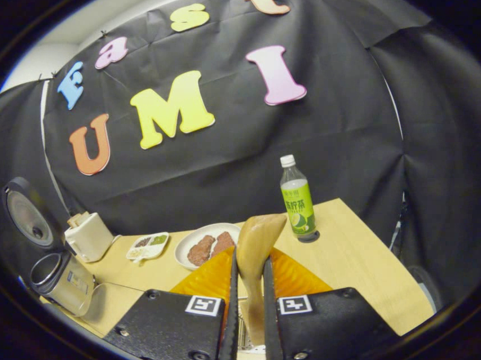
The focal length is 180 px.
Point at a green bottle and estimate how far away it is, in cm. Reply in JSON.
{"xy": [298, 201], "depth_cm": 38.5}
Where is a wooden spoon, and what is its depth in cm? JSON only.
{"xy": [258, 241], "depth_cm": 11.0}
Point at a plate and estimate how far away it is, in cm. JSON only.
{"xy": [185, 248], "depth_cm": 47.0}
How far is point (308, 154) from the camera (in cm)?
67.1
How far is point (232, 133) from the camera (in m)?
0.68
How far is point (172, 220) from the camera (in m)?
0.76
